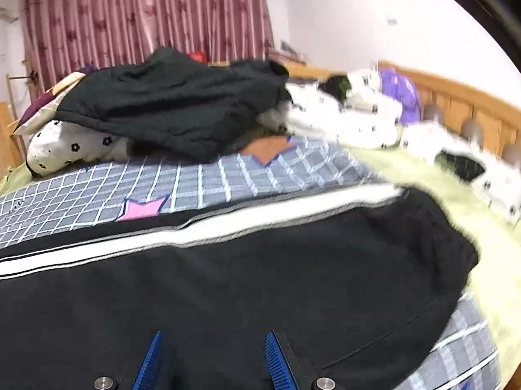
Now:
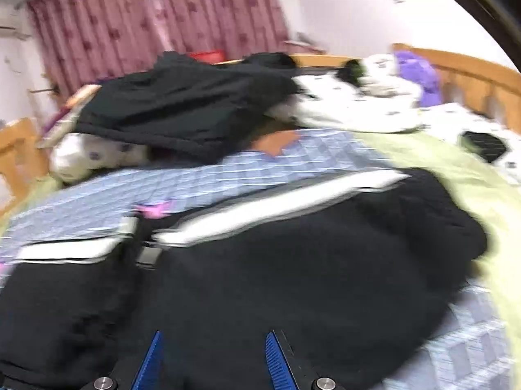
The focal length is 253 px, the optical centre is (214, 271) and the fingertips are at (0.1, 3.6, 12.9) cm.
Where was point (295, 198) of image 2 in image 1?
[297, 207]
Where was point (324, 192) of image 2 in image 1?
[325, 203]
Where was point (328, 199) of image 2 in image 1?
[328, 210]
